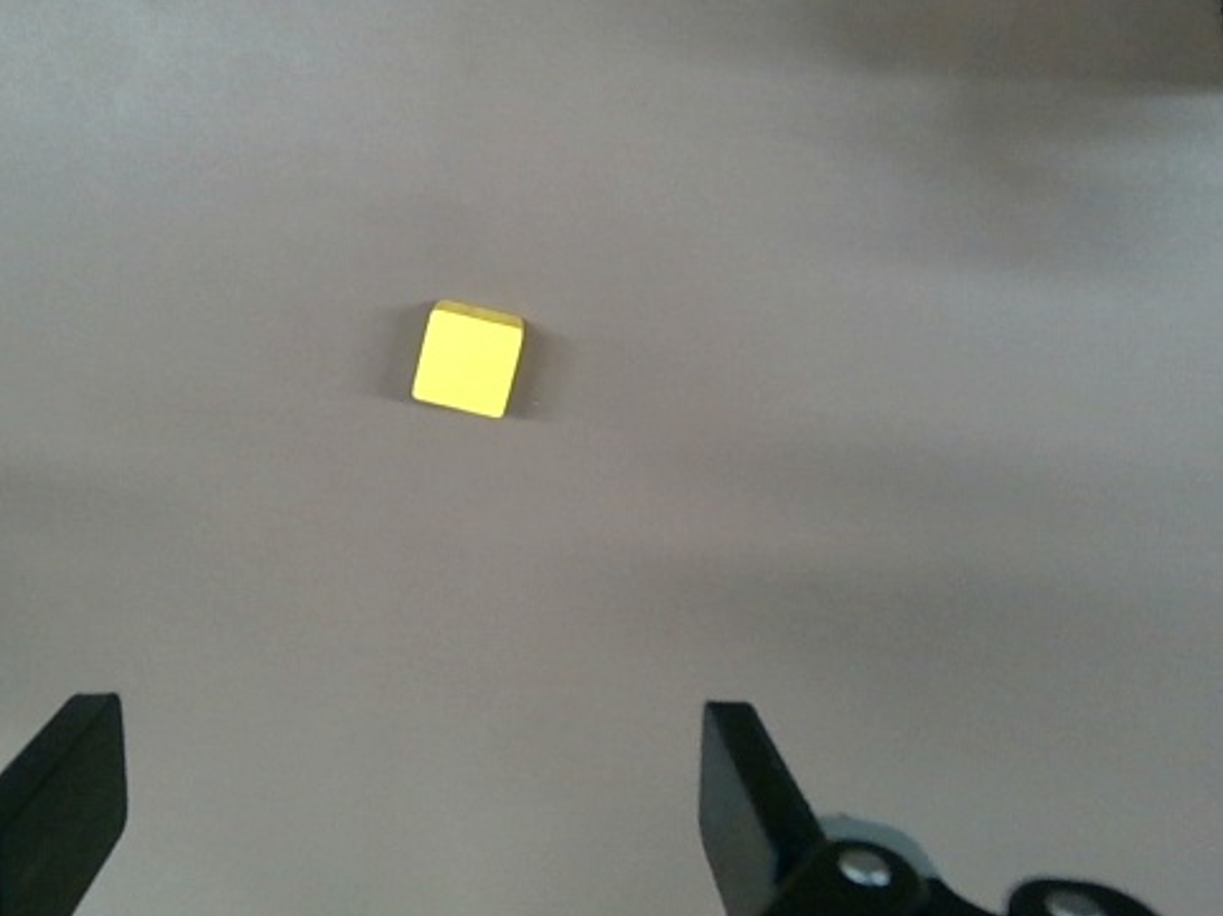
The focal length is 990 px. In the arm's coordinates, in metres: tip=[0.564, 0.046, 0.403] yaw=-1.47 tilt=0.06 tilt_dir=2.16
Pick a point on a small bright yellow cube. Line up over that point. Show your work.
Small bright yellow cube: at (471, 344)
Where the gripper would land: (497, 382)
Error right in the picture ≈ -0.013 m
Error up in the picture ≈ 0.020 m
Picture right, in the arm's axes = (cos(yaw), sin(yaw)) = (cos(-1.47), sin(-1.47)) = (0.101, -0.995)
Picture up, in the arm's axes = (-sin(yaw), cos(yaw)) = (0.995, 0.101)
Move = error right × picture right + error up × picture up = -0.013 × (0.101, -0.995) + 0.020 × (0.995, 0.101) = (0.019, 0.015) m
Target = tip + move = (0.564, 0.046) + (0.019, 0.015) = (0.583, 0.061) m
Distance to move = √(0.019² + 0.015²) = 0.024 m
Already lined up (within 0.02 m)? 0.024 ≥ 0.02, so no
